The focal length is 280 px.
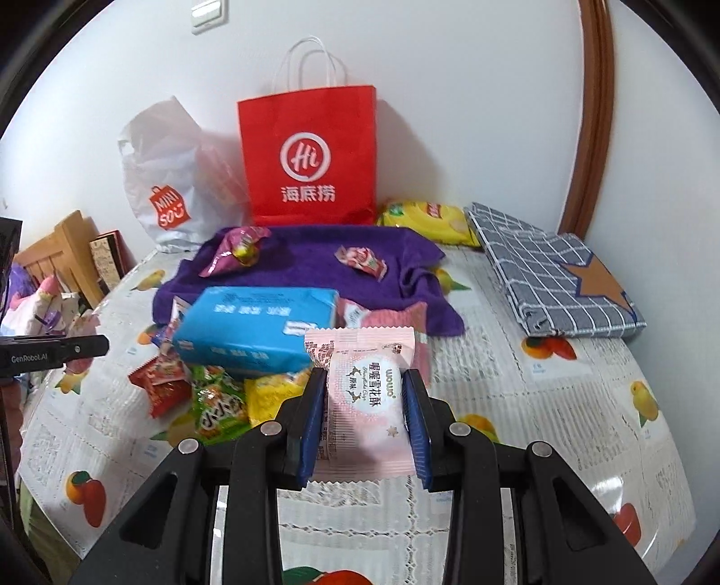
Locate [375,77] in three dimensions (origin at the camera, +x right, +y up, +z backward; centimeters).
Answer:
(1.8, 41.5, -37.7)

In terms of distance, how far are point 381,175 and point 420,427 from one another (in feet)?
1.725

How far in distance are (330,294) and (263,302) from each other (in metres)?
0.064

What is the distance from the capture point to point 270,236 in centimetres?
45.7

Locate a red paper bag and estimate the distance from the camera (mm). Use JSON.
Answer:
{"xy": [311, 158], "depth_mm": 394}

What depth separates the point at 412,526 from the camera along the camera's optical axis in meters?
0.143

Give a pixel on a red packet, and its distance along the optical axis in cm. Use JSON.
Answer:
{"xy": [165, 387], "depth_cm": 20.8}

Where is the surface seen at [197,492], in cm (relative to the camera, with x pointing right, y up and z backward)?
(-4.2, -4.7, -4.9)

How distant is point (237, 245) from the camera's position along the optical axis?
360 millimetres

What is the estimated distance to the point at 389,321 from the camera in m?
0.236

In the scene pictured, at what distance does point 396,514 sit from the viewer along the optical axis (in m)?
0.152

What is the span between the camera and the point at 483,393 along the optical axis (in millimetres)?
236

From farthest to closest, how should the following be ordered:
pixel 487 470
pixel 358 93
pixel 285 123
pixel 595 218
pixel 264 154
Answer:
pixel 595 218
pixel 264 154
pixel 285 123
pixel 358 93
pixel 487 470

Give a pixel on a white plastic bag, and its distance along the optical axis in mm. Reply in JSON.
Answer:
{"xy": [167, 180], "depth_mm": 360}

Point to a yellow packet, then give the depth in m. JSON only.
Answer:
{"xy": [270, 392], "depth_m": 0.194}

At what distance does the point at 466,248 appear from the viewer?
468 mm

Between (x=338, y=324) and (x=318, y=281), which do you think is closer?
(x=338, y=324)

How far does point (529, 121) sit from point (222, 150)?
64.1cm

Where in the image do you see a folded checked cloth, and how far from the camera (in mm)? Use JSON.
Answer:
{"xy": [554, 275], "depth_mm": 372}

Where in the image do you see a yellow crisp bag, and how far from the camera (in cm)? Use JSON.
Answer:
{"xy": [428, 221], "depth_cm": 46.7}

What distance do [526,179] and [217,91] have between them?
67.6 centimetres

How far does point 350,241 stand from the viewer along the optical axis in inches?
17.74

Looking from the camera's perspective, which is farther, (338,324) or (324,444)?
(338,324)
